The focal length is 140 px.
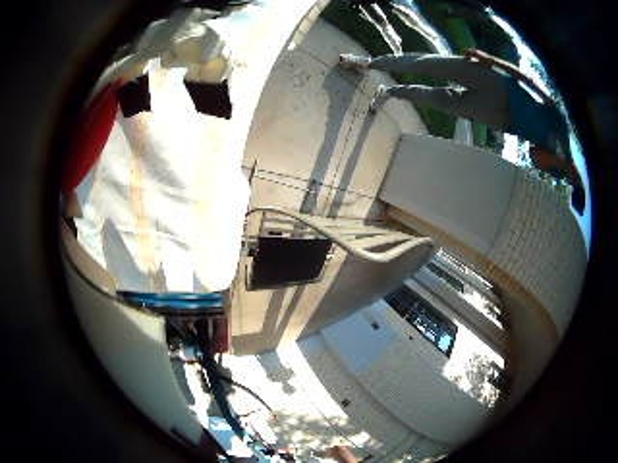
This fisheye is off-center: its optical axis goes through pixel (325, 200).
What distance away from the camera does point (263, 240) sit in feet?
1.541

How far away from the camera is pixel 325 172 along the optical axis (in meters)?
1.010

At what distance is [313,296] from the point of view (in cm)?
161.8

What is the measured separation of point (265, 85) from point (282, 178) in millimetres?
544

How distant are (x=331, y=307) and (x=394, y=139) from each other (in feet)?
8.043

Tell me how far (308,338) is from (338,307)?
99.5cm

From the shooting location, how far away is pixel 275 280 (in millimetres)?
571

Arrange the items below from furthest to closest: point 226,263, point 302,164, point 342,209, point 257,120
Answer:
point 342,209 → point 302,164 → point 257,120 → point 226,263

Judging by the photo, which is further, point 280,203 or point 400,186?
point 400,186

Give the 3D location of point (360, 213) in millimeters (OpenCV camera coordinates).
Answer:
(371, 11, 1418)

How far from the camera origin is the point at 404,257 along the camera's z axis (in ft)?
9.416

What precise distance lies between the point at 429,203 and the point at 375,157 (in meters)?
0.631

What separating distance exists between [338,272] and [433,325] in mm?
5022

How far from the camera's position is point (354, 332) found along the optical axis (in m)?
2.556

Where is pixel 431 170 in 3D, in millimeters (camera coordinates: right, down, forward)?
(964, -367, 1070)

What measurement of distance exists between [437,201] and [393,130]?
781 mm

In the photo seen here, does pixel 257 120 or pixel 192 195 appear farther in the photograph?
pixel 257 120

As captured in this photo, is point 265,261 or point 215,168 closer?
point 215,168

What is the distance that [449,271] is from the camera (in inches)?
187.85

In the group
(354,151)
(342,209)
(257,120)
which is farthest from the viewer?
(342,209)

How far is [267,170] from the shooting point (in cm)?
79.2

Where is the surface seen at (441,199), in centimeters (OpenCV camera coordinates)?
(99.6, -10.5, 100.6)

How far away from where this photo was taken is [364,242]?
187 mm
